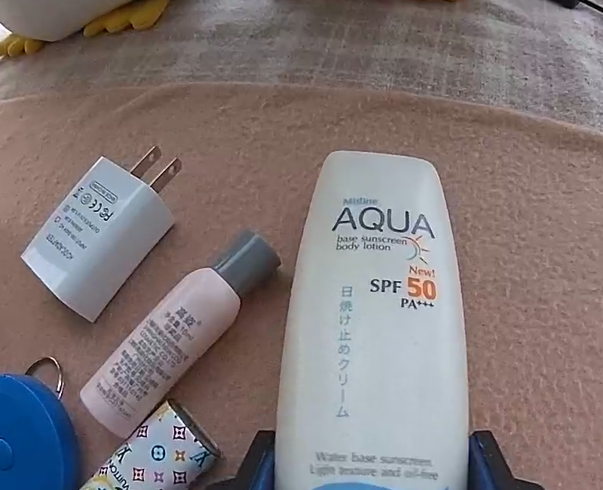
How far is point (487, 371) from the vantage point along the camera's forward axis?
0.401ft

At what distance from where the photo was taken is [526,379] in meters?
0.119

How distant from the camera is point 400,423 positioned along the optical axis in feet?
0.308

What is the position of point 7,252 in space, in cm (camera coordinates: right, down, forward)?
(-13.0, -0.2, 17.6)

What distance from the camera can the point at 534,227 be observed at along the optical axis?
0.468 feet

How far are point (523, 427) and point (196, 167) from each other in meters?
0.145

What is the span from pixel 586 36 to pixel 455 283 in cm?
18.1

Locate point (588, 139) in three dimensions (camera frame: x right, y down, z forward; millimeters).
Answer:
(111, -47, 157)

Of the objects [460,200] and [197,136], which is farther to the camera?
[197,136]

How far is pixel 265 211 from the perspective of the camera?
160 mm

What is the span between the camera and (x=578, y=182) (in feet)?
0.488

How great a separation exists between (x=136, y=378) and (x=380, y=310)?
0.068 metres

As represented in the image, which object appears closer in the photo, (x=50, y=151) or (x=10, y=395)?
(x=10, y=395)

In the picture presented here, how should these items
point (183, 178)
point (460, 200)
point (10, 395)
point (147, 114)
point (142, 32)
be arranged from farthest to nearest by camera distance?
1. point (142, 32)
2. point (147, 114)
3. point (183, 178)
4. point (460, 200)
5. point (10, 395)

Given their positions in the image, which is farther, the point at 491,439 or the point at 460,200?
the point at 460,200

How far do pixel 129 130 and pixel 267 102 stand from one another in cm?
6.3

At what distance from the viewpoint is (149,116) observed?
19.7cm

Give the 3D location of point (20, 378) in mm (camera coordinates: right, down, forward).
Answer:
(-91, 37, 124)

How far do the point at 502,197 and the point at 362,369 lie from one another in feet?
0.284

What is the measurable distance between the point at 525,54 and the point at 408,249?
0.465 feet

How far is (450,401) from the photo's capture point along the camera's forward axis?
0.098 meters

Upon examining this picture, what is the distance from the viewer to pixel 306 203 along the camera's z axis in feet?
0.522

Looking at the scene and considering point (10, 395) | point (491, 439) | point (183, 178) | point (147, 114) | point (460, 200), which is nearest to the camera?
point (491, 439)
